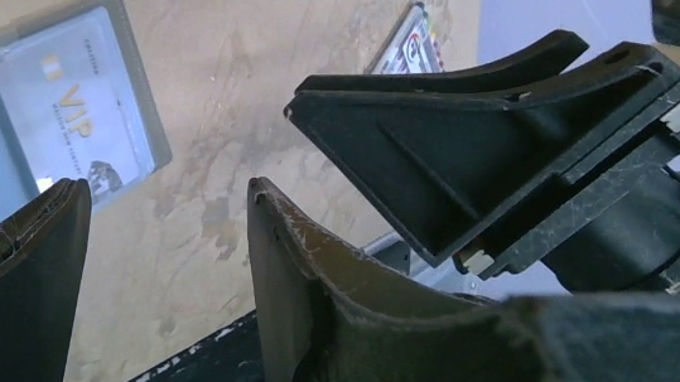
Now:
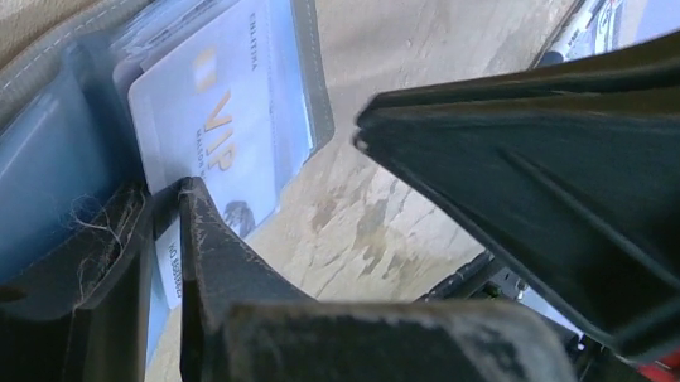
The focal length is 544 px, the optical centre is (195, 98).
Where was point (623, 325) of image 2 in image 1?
moved
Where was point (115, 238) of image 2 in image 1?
on the gripper
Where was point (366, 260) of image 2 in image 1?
[219, 247]
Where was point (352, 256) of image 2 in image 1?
[203, 243]
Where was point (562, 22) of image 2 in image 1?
[376, 56]
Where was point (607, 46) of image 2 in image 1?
[427, 72]
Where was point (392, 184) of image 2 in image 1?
[229, 185]
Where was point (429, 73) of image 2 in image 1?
[241, 99]
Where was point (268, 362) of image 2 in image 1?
on the gripper
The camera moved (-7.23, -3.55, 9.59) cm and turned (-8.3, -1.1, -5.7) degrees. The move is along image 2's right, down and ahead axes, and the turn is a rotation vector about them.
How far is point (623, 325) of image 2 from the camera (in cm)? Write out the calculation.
Match in image 1: it moved, so can't triangulate
Depth by eye ≈ 13.3 cm
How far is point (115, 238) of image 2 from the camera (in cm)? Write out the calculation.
Match in image 1: it moves with the camera, so can't triangulate
Depth by eye ≈ 9.7 cm
